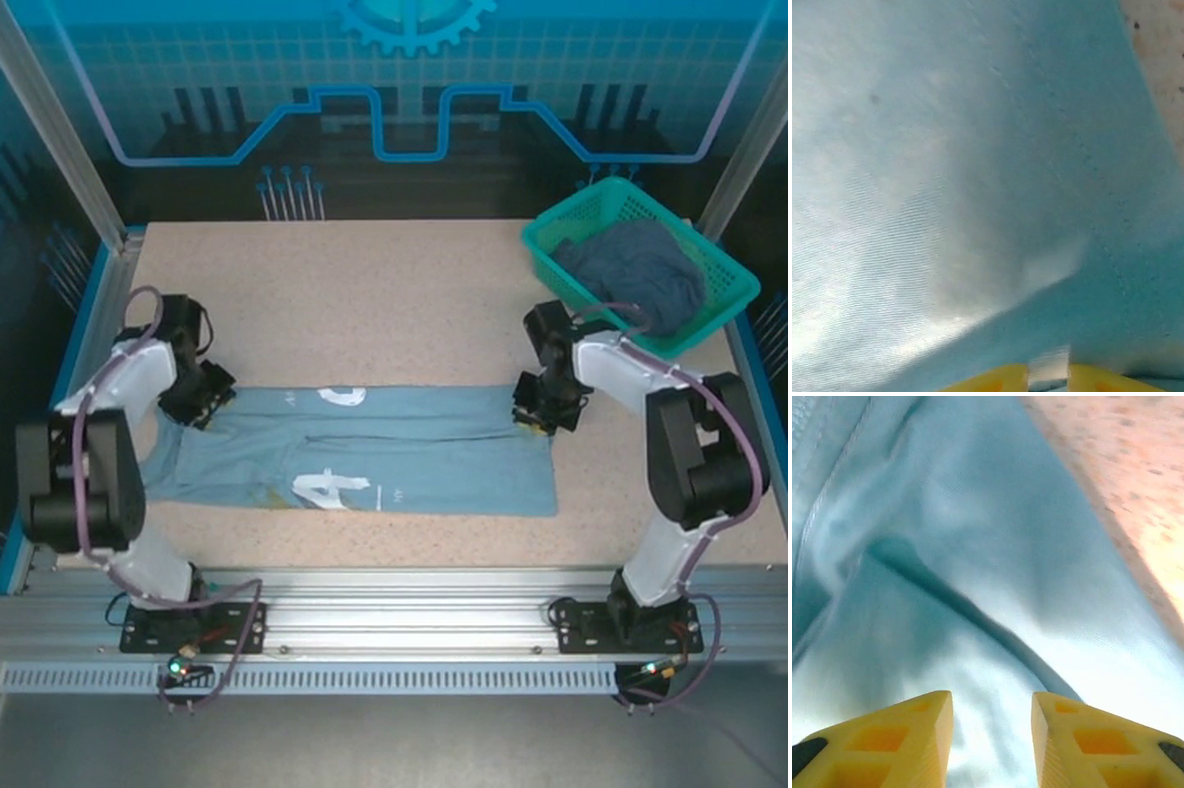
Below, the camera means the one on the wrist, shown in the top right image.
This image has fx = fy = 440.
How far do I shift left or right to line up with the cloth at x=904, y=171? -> Left by 31 mm.
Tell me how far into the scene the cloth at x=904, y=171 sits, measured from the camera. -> 94 mm.
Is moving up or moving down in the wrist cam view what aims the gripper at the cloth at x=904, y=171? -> Up.
